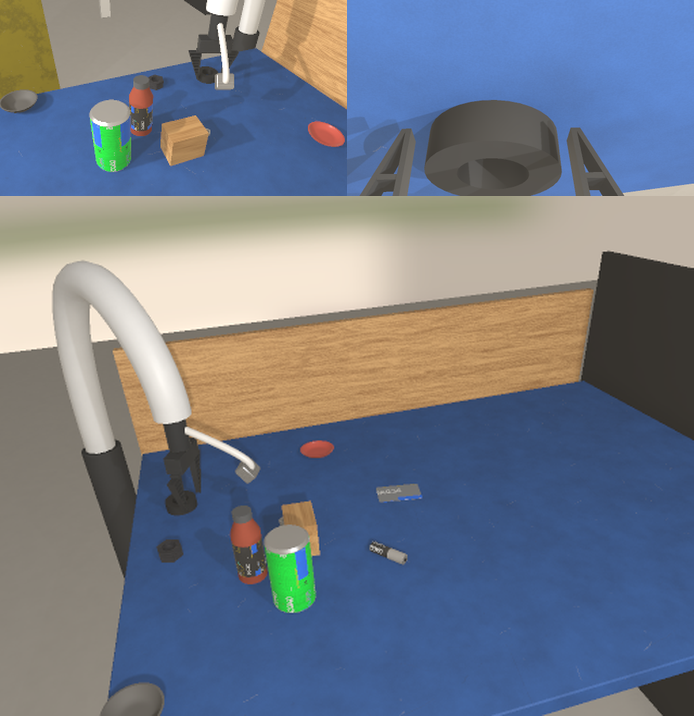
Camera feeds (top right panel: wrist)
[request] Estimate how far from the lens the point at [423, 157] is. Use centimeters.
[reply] 17.7 centimeters.
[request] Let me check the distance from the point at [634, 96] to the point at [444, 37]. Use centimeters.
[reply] 7.9 centimeters.
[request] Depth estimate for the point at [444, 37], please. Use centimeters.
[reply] 10.9 centimeters.
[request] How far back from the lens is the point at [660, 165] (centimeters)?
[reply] 18.9 centimeters.
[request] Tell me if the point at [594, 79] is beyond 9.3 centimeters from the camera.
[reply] Yes.
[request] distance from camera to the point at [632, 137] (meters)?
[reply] 0.165 meters.
